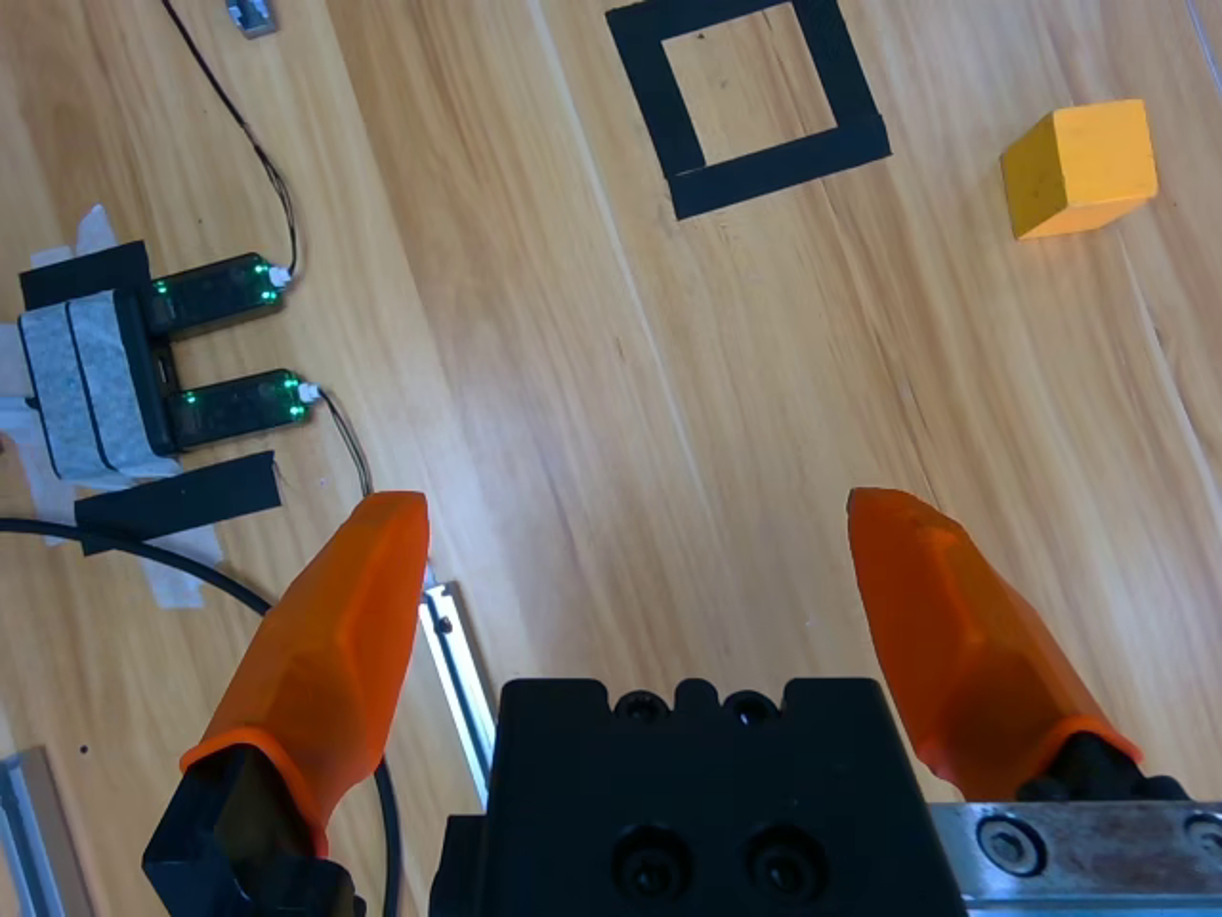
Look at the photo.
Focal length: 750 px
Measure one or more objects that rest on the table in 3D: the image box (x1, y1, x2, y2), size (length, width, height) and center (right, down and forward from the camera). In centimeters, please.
- yellow cube: [1002, 99, 1159, 241], [4.4, 4.2, 3.9], [19.6, -11.9, 31.8] cm

